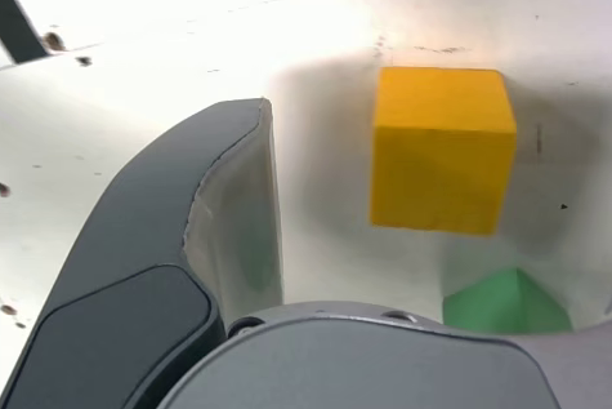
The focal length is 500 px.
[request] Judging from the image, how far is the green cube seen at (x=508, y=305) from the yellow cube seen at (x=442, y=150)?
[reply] 105mm
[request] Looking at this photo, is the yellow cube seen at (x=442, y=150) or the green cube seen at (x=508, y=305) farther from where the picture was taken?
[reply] the green cube
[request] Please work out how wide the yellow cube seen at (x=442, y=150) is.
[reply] 39mm
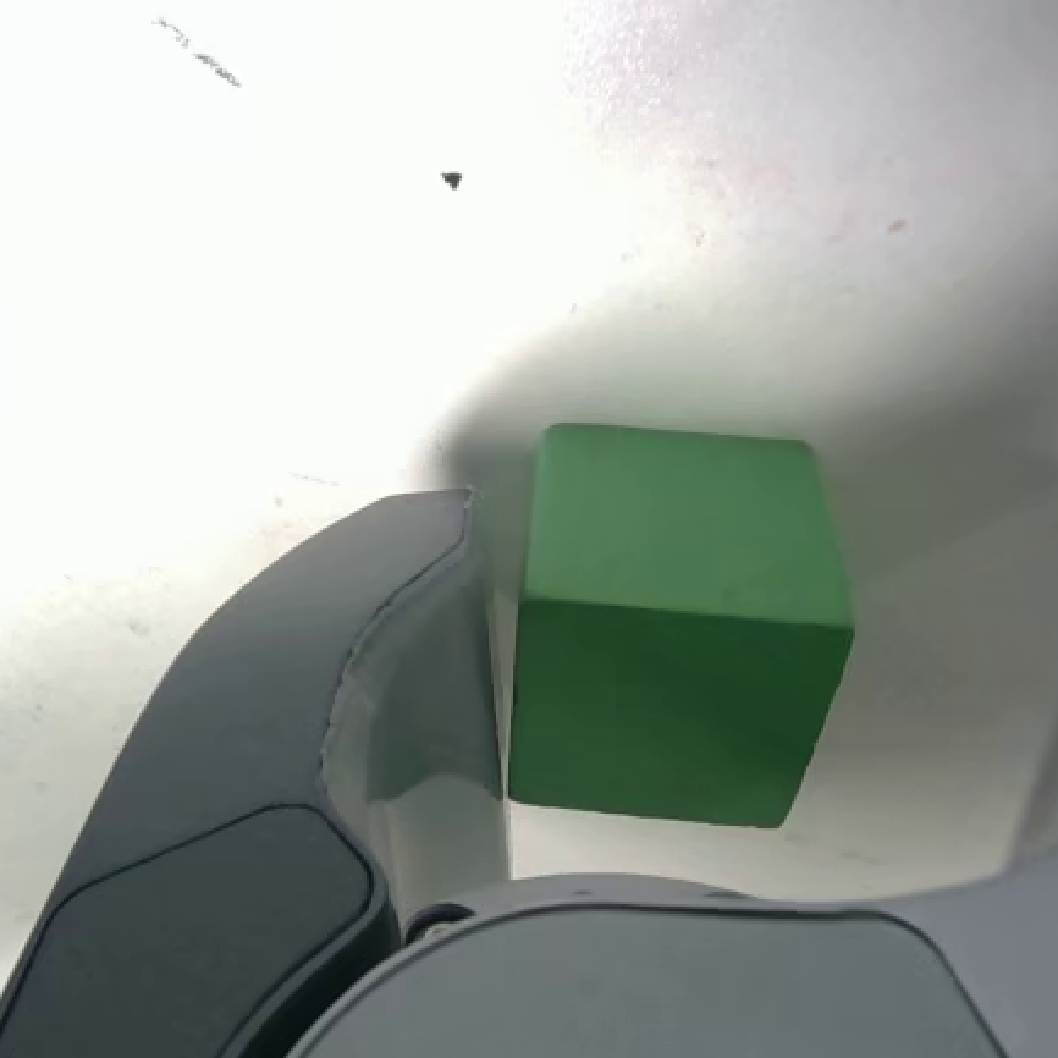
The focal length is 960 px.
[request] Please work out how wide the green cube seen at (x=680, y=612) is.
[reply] 38mm
